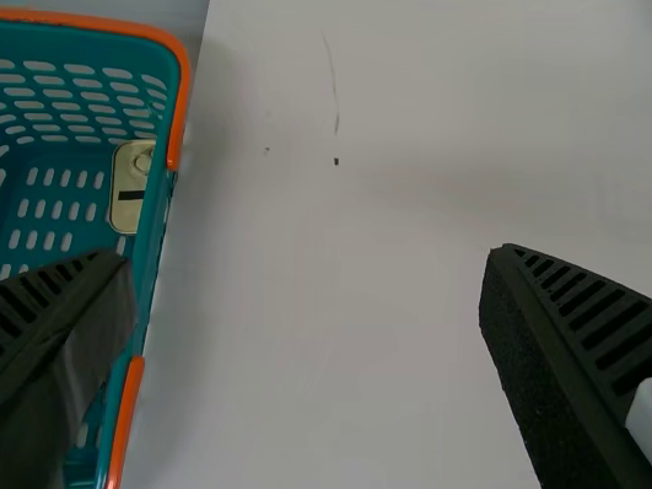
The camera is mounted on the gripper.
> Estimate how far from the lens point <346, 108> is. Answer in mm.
413
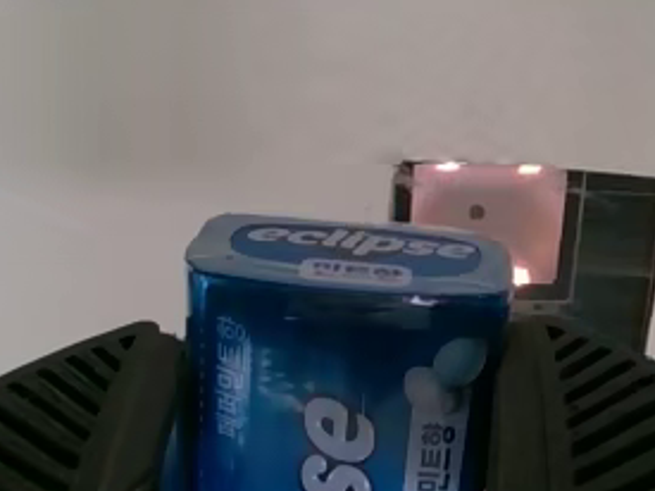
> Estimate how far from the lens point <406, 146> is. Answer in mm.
225
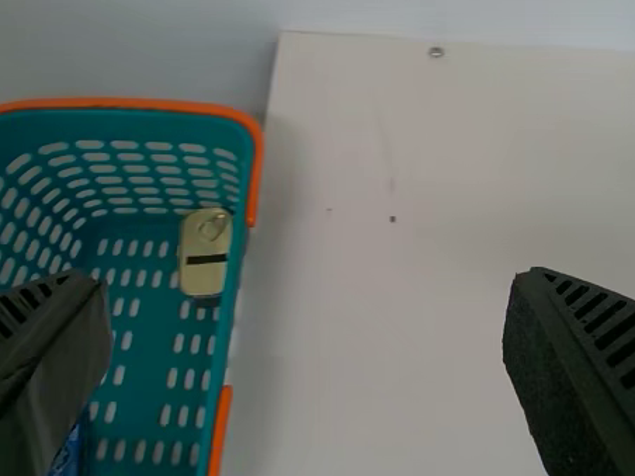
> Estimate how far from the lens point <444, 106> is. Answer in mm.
546
